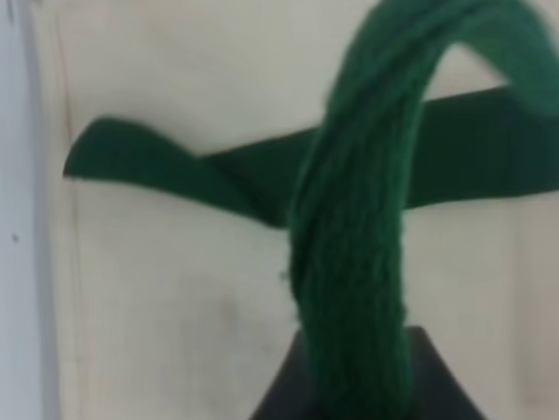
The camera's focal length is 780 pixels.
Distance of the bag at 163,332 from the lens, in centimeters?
~37.2 centimeters

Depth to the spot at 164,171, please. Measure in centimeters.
~36.4 centimeters

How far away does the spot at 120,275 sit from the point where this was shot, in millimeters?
~373 millimeters

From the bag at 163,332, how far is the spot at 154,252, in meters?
~0.037 meters

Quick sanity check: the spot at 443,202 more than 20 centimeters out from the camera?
yes

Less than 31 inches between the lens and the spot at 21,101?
yes

